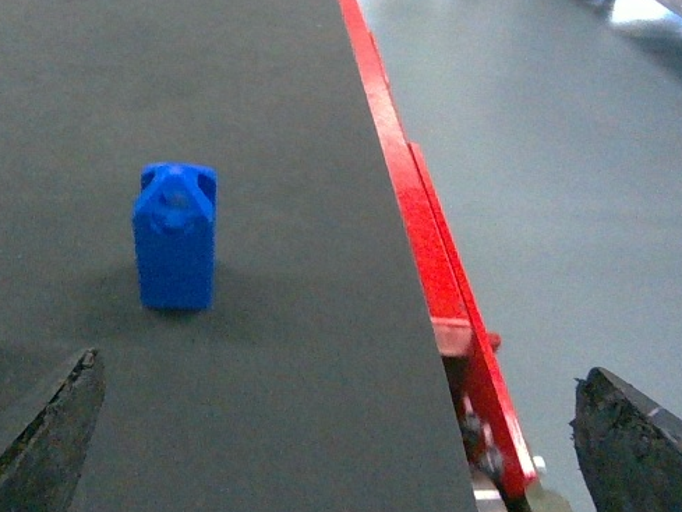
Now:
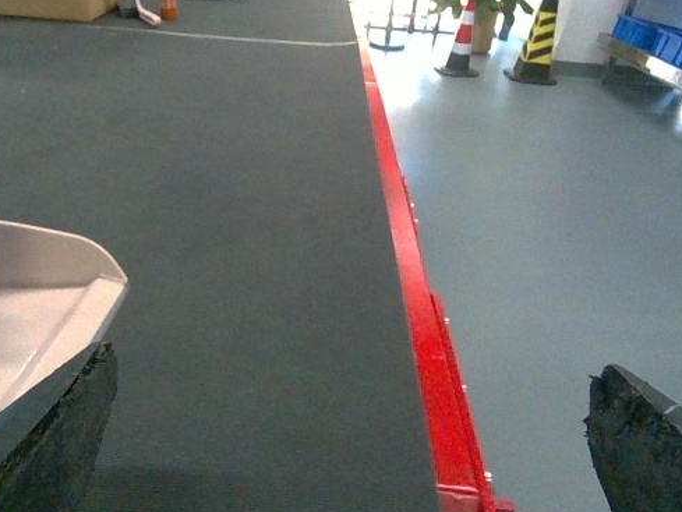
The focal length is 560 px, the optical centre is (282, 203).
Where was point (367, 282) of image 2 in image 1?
[342, 131]
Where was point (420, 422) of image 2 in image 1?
[410, 261]
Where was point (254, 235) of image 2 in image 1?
[214, 85]
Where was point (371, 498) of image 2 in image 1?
[366, 334]
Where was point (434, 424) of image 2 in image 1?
[423, 264]
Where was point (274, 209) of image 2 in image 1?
[233, 61]
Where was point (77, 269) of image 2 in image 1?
moved
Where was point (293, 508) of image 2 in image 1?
[284, 347]
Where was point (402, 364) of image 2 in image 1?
[386, 208]
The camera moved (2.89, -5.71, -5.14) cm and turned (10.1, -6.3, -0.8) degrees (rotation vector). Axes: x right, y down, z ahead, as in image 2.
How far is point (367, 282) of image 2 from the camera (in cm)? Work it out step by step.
In image 1: (342, 131)
Lens distortion: small
Without the rotation = (342, 131) rotated by (-10.1, 6.3, 0.8) degrees = (405, 231)
Disparity in y = 231 - 282 = -51 px
Pixels from centre = 231 - 203 = 28 px
Depth = (focal length * move down - pixels from centre * move ahead) / disparity = (560 * (-5.71) - 28 * (-5.14)) / (-51) = (-3197.6 - (-143.92)) / (-51) = -3053.68 / (-51) = 59.9 cm
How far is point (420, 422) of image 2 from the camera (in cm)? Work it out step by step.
In image 1: (410, 261)
Lens distortion: small
Without the rotation = (410, 261) rotated by (-10.1, 6.3, 0.8) degrees = (481, 370)
Disparity in x = 481 - 420 = 61 px
Pixels from centre = 481 - 282 = 199 px
Depth = (focal length * move right - pixels from centre * move ahead) / disparity = (560 * 2.89 - 199 * (-5.14)) / 61 = (1618.4 - (-1022.86)) / 61 = 2641.26 / 61 = 43.3 cm
